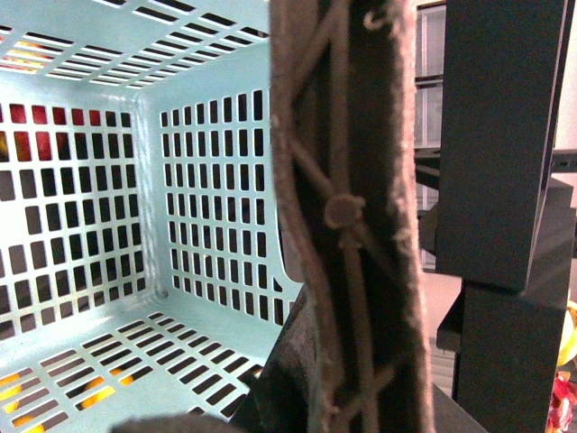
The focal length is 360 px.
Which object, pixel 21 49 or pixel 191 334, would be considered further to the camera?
pixel 191 334

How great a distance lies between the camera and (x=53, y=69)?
0.256 meters

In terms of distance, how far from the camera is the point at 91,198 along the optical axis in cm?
31.2

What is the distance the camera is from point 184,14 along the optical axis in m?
0.195

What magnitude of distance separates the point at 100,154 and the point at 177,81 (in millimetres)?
93

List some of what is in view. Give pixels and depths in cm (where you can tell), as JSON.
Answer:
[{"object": "brown handle", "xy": [347, 217]}, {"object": "basket", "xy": [136, 226], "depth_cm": 35.2}]

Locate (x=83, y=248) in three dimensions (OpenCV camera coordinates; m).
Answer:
(-0.180, 0.024, 0.314)

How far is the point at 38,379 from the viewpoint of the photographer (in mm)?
266

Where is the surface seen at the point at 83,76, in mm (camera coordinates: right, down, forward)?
(-159, -113, 277)

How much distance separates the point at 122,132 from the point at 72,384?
8.33 inches

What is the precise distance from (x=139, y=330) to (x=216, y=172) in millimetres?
161

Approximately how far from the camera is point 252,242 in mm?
313

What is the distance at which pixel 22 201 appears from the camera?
0.272 m

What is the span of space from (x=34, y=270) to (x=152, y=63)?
7.40 inches

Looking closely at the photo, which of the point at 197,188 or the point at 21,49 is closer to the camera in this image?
the point at 21,49

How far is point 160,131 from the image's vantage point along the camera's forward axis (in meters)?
0.339

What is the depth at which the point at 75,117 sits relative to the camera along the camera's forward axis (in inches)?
11.51
